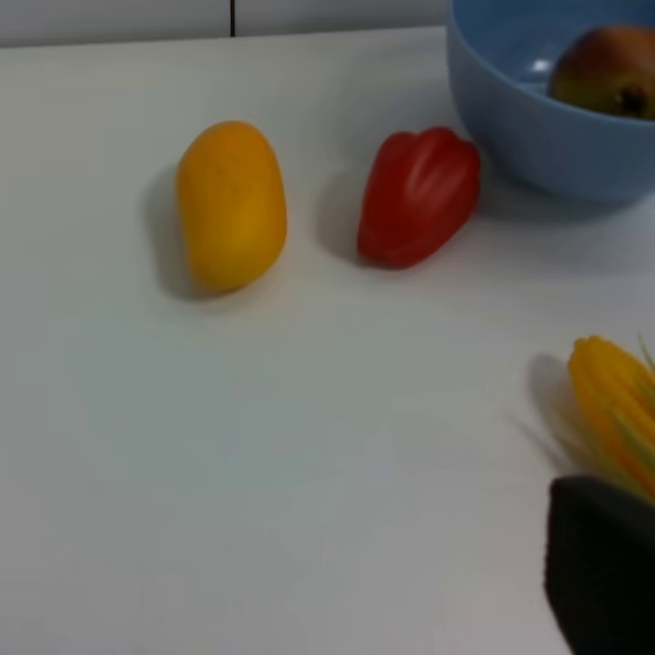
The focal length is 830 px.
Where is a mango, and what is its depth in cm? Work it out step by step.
Pixel: (232, 205)
Opposite edges: (179, 216), (285, 196)
Apparent size = √((285 - 179)² + (216 - 196)²) = 108 px
Physical size ≈ 5.5 cm
Depth = focal length · physical size / apparent size = 830 · 5.5 / 108 = 42.3 cm
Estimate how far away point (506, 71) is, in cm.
49.8
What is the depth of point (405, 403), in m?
0.38
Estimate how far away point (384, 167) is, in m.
0.42
